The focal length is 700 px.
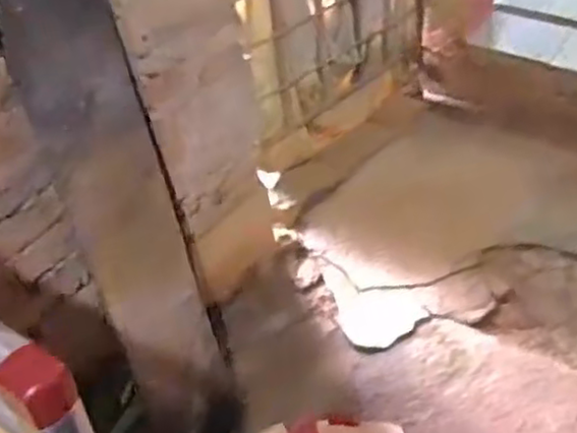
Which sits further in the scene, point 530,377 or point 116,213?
point 530,377

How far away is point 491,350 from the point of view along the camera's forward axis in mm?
1276

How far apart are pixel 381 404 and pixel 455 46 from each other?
3.583 feet

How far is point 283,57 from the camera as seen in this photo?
1.535 metres

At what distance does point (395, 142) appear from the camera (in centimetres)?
210.5

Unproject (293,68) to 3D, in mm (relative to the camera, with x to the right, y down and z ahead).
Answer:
(13, -336, 1579)

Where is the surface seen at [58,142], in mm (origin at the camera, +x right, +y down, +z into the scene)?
(-295, -97, 928)

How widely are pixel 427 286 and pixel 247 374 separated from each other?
0.390 m

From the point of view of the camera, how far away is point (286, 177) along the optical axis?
1.775m

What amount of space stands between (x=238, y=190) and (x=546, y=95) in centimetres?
105.0

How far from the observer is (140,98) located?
3.319 feet

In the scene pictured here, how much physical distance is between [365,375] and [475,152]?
1085 mm

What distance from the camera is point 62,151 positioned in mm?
936

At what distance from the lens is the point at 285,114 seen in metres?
1.611

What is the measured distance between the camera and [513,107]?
2005 millimetres

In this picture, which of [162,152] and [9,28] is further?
[162,152]

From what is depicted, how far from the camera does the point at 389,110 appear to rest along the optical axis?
1.988 m

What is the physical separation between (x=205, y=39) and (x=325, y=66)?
23.99 inches

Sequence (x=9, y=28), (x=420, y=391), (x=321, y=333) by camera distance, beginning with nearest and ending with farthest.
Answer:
(x=9, y=28) < (x=420, y=391) < (x=321, y=333)

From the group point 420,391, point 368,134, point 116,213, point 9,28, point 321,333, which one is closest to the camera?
point 9,28

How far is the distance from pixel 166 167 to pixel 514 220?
1.402 m

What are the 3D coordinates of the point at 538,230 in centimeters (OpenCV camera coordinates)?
(78.4, 4.2, 215.5)

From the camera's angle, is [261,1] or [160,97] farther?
[261,1]
